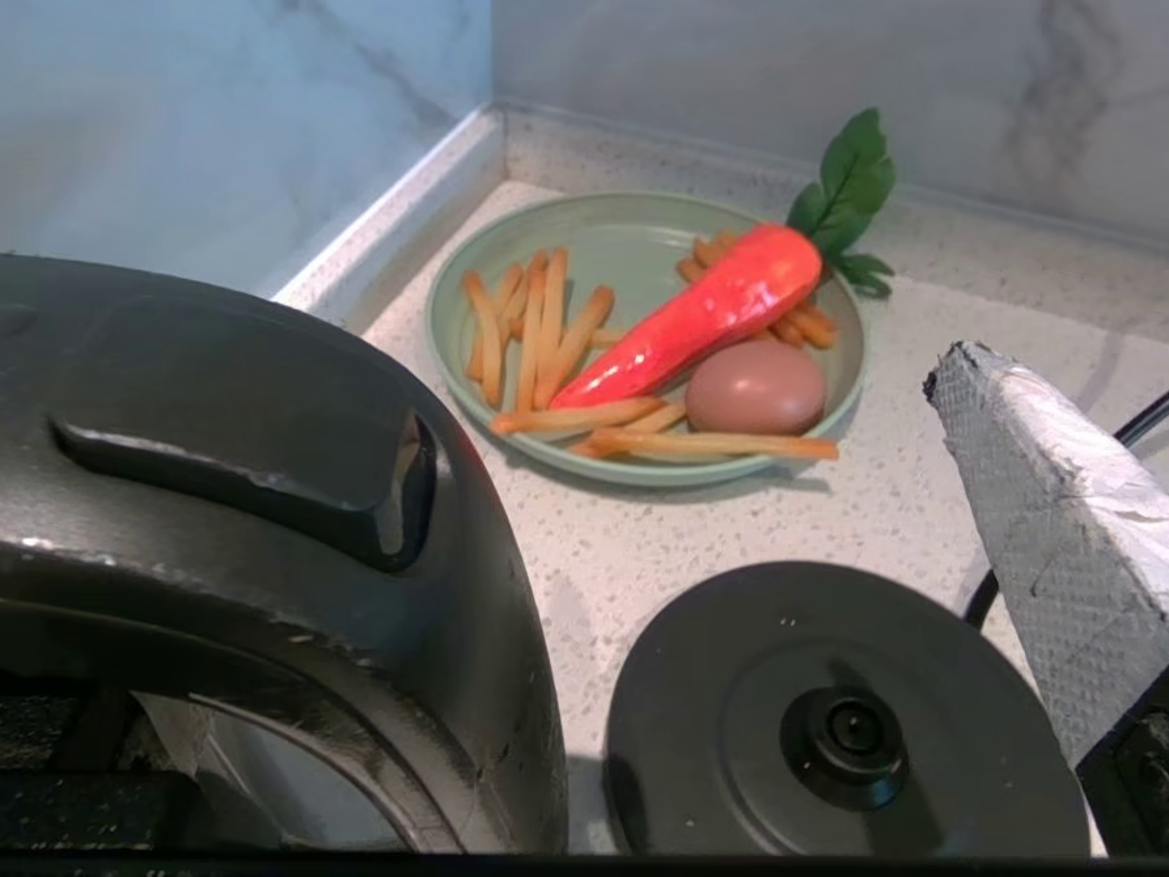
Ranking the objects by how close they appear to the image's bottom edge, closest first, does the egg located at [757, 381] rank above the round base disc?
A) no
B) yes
A
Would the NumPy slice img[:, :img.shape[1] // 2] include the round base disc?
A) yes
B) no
B
